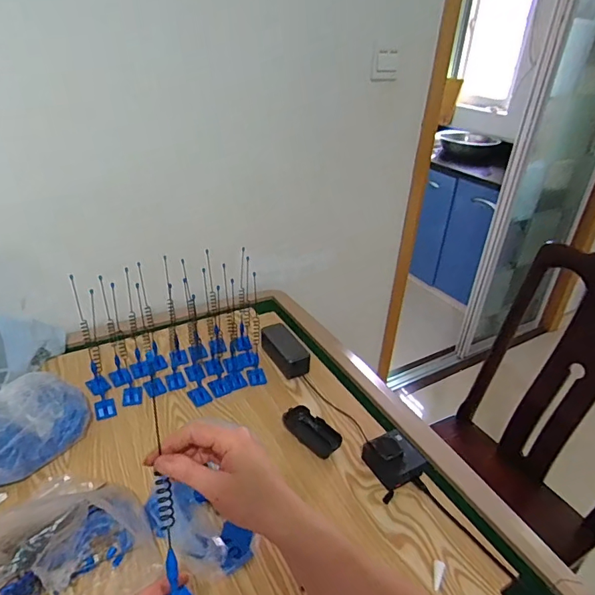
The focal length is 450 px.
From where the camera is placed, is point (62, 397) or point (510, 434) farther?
point (510, 434)

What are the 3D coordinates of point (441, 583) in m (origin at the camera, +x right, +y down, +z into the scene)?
(0.188, 0.374, 0.585)

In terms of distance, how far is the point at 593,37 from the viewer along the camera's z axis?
1646 mm

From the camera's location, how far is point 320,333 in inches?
41.71

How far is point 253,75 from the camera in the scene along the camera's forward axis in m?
1.285

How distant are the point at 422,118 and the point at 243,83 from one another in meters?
0.532

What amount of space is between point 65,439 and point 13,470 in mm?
85

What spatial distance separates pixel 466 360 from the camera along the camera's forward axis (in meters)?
2.464

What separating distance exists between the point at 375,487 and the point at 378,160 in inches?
38.19

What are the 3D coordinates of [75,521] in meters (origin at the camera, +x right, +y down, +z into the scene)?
(-0.252, 0.255, 0.510)

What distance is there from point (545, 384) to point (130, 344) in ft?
3.314

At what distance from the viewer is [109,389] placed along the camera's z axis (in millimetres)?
859

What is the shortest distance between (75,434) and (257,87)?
1041 mm

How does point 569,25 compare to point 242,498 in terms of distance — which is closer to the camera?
point 242,498

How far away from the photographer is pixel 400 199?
4.734 ft

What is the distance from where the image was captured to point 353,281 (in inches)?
63.72

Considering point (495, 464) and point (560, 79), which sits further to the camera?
point (560, 79)

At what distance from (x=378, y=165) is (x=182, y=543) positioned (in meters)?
1.143

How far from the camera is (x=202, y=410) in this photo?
834mm

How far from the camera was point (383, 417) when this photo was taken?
87.1 cm

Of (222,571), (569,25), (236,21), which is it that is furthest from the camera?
(569,25)

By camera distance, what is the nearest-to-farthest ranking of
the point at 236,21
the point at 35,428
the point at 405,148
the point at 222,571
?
the point at 222,571 → the point at 35,428 → the point at 236,21 → the point at 405,148

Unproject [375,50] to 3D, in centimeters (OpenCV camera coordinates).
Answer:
(19.4, -61.6, 111.7)
